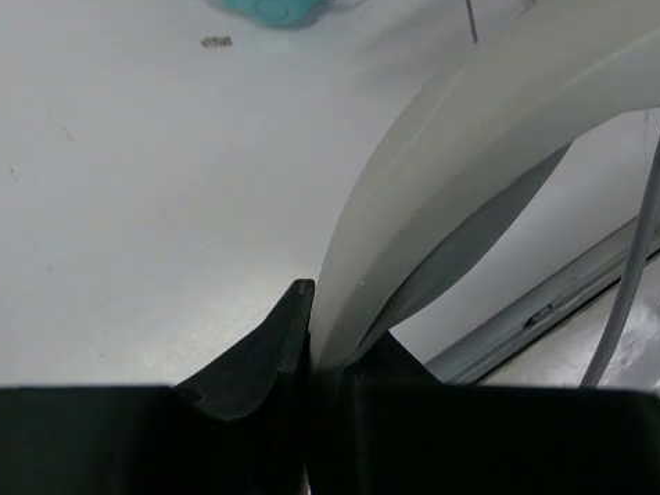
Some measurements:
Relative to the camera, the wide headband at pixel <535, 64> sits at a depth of 7.0 cm.
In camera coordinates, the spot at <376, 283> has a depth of 8.1 cm.
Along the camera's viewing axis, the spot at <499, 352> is 51.2 cm out.
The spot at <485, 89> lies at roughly 7.5 cm from the camera.
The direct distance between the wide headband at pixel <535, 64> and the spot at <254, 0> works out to 50.0 cm.
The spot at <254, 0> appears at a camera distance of 51.3 cm.
